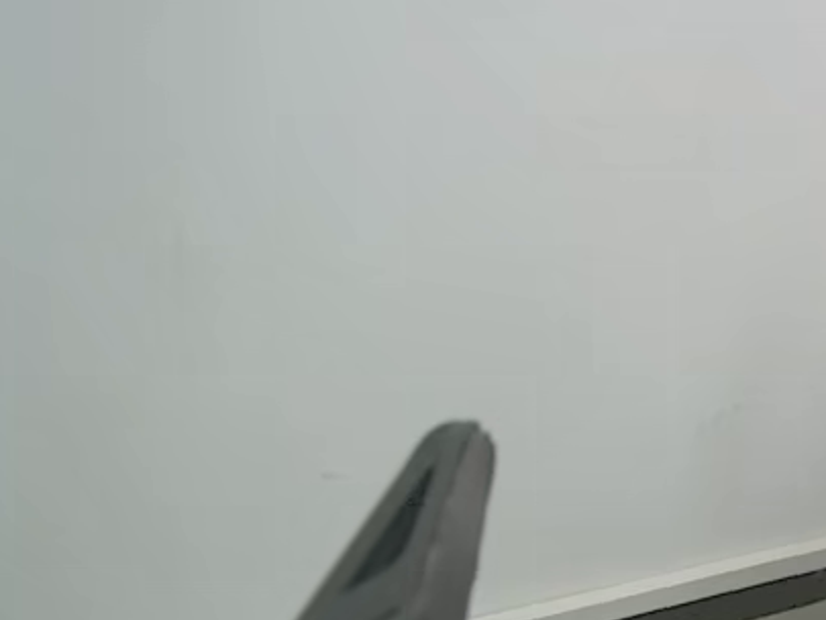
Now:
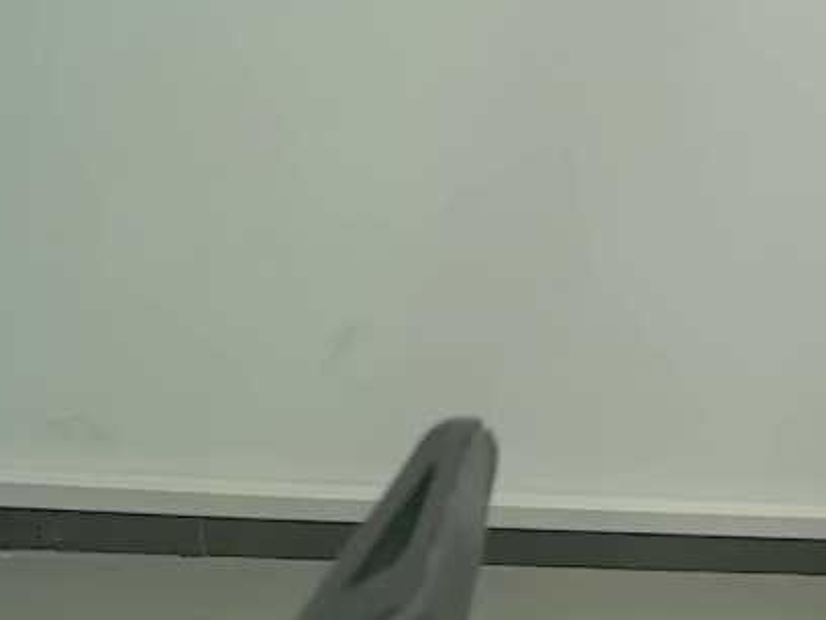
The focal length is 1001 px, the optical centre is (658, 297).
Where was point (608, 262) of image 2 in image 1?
[158, 430]
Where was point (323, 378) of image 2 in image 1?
out of view
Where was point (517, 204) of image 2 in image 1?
[19, 389]
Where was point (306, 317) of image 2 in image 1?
out of view
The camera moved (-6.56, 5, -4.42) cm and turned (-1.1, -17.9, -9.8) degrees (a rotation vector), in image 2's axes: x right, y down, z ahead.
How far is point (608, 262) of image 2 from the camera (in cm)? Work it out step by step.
Same point in image 1: (158, 430)
Lens distortion: small
Without the rotation = (158, 430) rotated by (1.1, 17.9, 9.8) degrees = (493, 345)
Disparity in x = 493 - 608 = -115 px
Pixels from centre = 493 - 658 = -165 px
Depth = (focal length * move right - pixels from centre * move ahead) / disparity = (1001 * (-6.56) - (-165) * (-4.42)) / (-115) = (-6566.56 - 729.3) / (-115) = -7295.86 / (-115) = 63.4 cm
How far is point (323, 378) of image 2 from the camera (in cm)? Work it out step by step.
Same point in image 1: out of view, so can't triangulate
Depth ~ 63.6 cm
